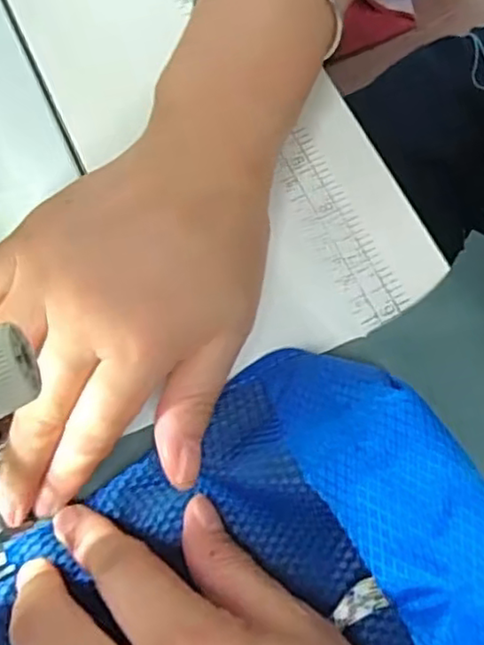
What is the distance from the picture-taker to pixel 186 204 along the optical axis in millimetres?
228

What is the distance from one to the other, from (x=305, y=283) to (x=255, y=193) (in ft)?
0.18

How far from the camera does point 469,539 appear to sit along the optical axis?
0.22 meters

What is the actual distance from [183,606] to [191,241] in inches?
4.32

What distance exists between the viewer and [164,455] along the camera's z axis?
0.783 ft

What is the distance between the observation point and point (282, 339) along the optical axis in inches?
10.80

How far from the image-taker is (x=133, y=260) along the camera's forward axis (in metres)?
0.22

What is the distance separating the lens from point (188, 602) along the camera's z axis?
0.21m

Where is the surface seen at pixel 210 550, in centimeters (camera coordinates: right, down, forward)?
(-1.1, 7.4, 24.4)

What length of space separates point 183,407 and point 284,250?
82 mm

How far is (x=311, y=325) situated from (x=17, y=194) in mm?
141

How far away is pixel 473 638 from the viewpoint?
213mm

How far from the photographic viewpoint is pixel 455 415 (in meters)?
0.27

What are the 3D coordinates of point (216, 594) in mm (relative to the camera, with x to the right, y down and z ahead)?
(-8, 83, 233)

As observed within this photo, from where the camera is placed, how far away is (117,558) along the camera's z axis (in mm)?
230

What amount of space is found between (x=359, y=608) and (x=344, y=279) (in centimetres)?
11.8

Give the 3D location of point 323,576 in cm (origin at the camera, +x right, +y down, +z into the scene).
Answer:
(2.9, 8.5, 25.2)

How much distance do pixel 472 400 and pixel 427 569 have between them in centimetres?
8.0
